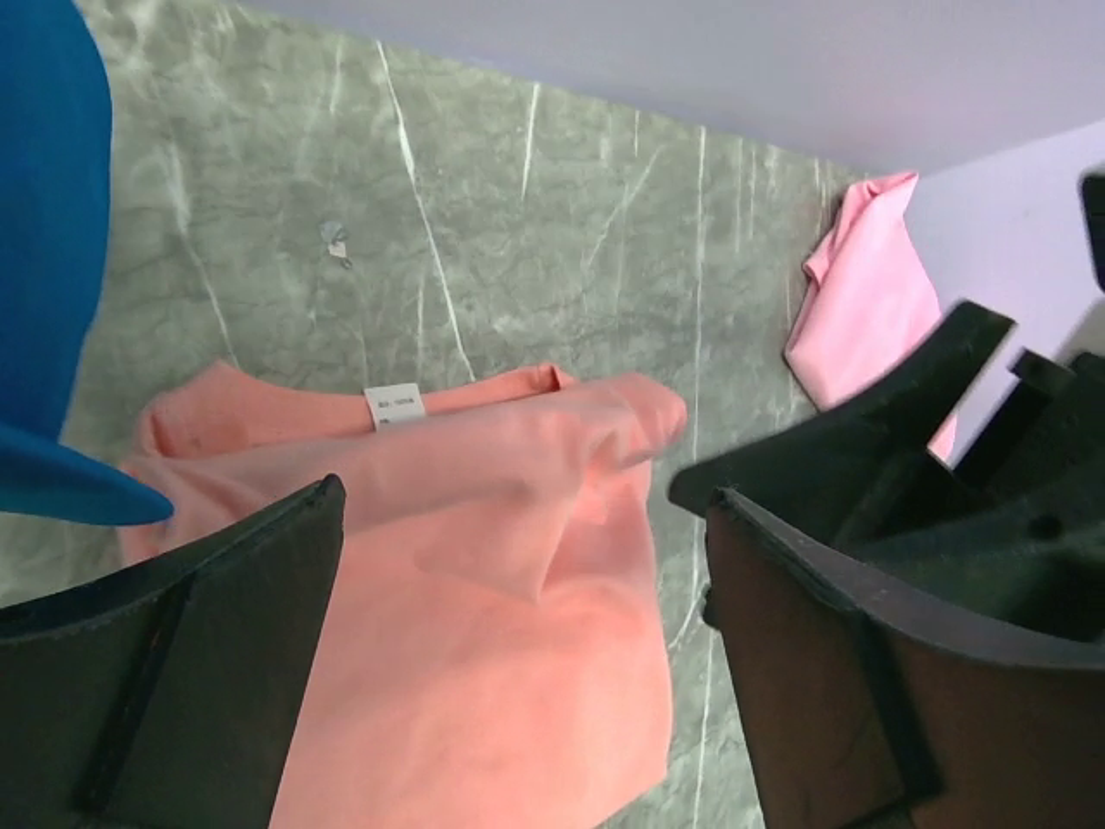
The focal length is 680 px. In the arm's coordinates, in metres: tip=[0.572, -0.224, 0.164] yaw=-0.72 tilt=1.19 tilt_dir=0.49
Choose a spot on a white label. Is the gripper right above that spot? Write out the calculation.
White label: at (392, 405)
Spot straight below the gripper: (283, 510)
Offset right in the image ~ 0.042 m
Offset up in the image ~ 0.046 m
Image right, in the arm's axes = (cos(yaw), sin(yaw)) = (cos(-0.72), sin(-0.72)) = (0.752, -0.659)
Image up, in the arm's axes = (-sin(yaw), cos(yaw)) = (0.659, 0.752)
Move = offset right * image right + offset up * image up = 0.042 * (0.752, -0.659) + 0.046 * (0.659, 0.752) = (0.062, 0.007) m
Target = tip + move = (0.572, -0.224) + (0.062, 0.007) = (0.634, -0.217) m
Length of the move = sqrt(0.062**2 + 0.007**2) = 0.062 m
Lined up (within 0.02 m)? 0.062 >= 0.02, so no
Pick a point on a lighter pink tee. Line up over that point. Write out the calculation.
Lighter pink tee: at (489, 689)
Spot straight below the gripper: (283, 510)
Offset right in the image ~ 0.078 m
Offset up in the image ~ -0.069 m
Image right, in the arm's axes = (cos(yaw), sin(yaw)) = (cos(-0.72), sin(-0.72)) = (0.752, -0.659)
Image up, in the arm's axes = (-sin(yaw), cos(yaw)) = (0.659, 0.752)
Move = offset right * image right + offset up * image up = 0.078 * (0.752, -0.659) + (-0.069) * (0.659, 0.752) = (0.013, -0.103) m
Target = tip + move = (0.572, -0.224) + (0.013, -0.103) = (0.585, -0.327) m
Length of the move = sqrt(0.013**2 + (-0.103)**2) = 0.104 m
Already lined up (within 0.02 m)? 0.104 >= 0.02, so no
